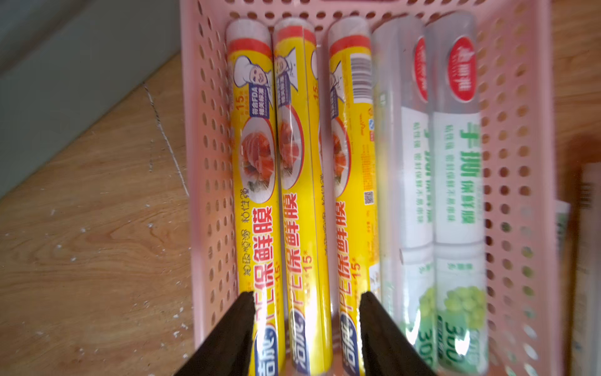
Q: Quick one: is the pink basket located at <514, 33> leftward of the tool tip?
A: no
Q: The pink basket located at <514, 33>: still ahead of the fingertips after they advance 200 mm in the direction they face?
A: no
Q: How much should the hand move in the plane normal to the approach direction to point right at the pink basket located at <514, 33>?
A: right 166 mm and up 111 mm
